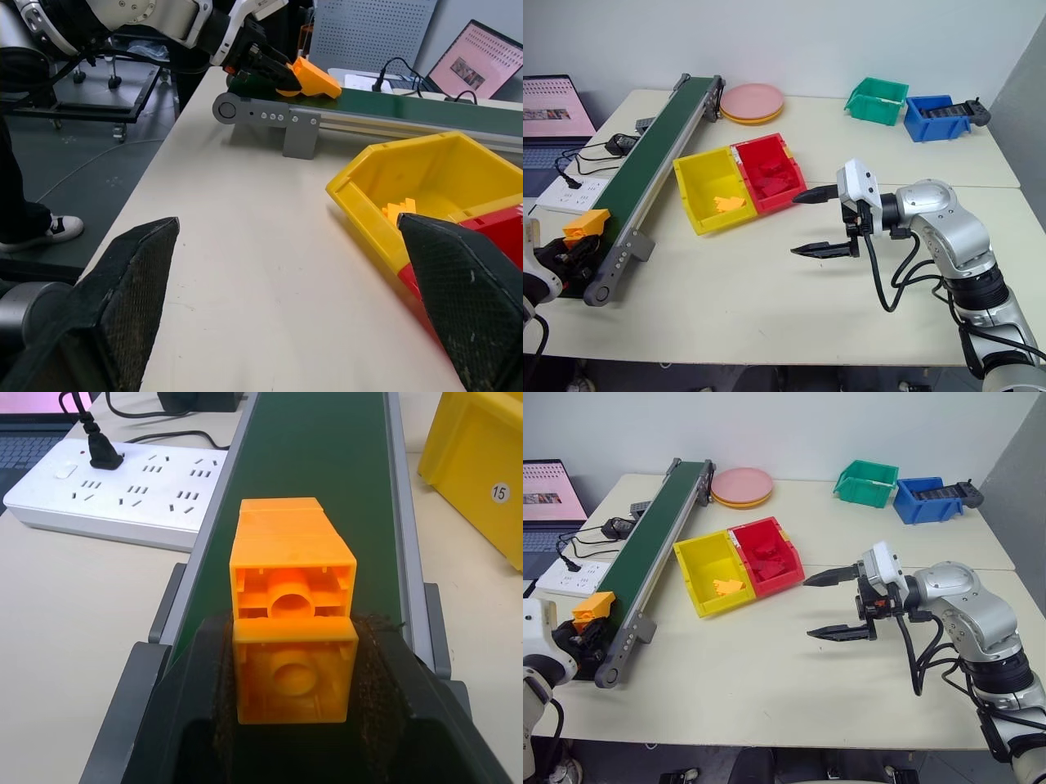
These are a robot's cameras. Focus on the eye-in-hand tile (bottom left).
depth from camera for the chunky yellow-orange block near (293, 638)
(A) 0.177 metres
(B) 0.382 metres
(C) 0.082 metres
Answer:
C
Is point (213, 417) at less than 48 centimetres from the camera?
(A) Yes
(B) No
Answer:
A
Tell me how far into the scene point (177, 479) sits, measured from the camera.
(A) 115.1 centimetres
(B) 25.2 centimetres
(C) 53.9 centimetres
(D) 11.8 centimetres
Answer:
B
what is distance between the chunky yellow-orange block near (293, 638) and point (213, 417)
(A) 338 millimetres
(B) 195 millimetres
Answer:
A
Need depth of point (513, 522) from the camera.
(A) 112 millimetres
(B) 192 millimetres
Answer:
B
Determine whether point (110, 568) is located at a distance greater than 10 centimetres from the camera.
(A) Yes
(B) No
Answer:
A
